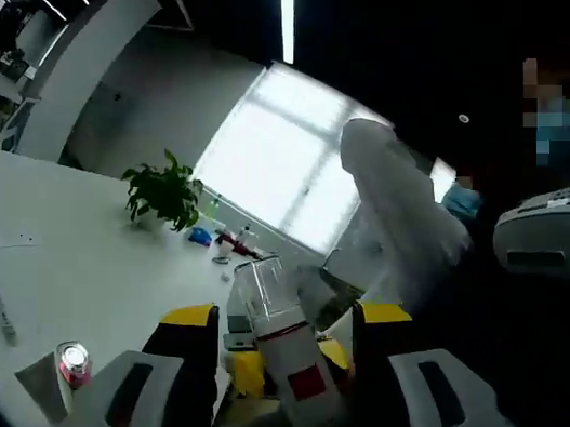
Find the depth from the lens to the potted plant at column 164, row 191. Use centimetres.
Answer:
85 centimetres
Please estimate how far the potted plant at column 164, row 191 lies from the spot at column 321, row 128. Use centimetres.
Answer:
203 centimetres
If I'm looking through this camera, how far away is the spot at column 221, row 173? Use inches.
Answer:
97 inches
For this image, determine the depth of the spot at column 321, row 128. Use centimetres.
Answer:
244 centimetres
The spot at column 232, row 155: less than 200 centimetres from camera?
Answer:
no
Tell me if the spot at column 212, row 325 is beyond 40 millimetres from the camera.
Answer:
yes
